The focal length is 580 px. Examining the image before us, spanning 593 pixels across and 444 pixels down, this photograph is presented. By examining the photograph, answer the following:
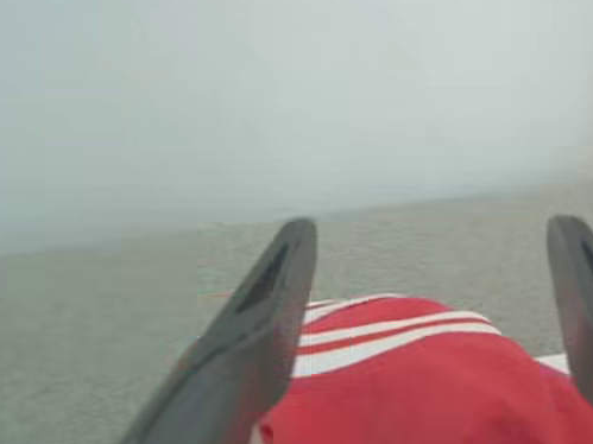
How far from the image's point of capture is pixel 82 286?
0.327 meters

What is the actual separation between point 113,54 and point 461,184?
1.231ft

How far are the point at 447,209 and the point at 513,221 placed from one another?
0.052 m

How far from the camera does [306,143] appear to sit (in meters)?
0.564

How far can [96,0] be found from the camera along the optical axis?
45.5 centimetres

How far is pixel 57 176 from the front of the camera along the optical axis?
0.514 metres

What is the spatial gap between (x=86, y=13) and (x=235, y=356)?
436 millimetres

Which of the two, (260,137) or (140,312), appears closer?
(140,312)

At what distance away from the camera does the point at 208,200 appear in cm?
56.4

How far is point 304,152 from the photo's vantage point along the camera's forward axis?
570 mm

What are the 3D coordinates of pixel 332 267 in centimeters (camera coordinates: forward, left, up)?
(35.6, -2.3, -2.8)

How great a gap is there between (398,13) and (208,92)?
0.184m

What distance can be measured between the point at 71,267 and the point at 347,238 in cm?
16.0

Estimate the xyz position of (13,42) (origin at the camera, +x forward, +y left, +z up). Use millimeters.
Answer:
(455, 195, 127)

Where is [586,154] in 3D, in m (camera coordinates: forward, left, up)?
(0.687, -0.369, 0.087)

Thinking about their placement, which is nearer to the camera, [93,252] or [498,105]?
[93,252]

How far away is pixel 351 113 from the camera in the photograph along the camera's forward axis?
56.2 cm

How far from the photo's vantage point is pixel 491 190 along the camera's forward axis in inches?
26.03

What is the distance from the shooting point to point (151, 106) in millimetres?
506

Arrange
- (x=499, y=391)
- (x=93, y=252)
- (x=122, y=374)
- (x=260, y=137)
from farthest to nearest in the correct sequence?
(x=260, y=137) → (x=93, y=252) → (x=122, y=374) → (x=499, y=391)

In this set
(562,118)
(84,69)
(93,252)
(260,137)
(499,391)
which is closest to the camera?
(499,391)

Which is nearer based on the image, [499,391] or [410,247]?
[499,391]

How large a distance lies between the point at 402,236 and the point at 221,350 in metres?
0.323
